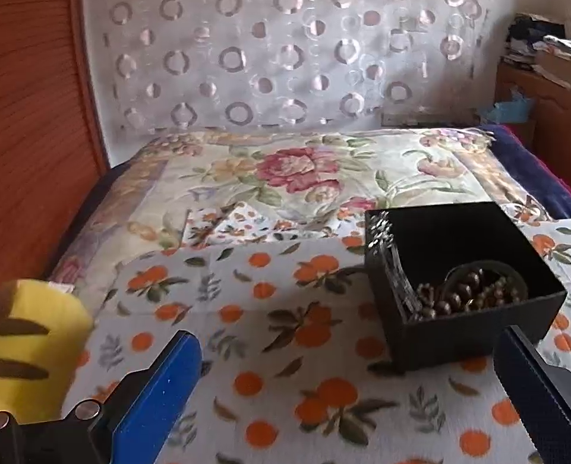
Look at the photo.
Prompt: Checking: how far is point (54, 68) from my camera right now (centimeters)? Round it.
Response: roughly 85 centimeters

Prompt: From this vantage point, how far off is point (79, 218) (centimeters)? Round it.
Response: roughly 96 centimeters

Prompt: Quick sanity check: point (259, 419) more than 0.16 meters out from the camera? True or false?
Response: true

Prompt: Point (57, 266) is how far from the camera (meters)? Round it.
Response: roughly 0.76 meters

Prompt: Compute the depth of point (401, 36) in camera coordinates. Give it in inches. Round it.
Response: roughly 70 inches

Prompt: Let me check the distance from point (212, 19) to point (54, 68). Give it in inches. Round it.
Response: roughly 46 inches

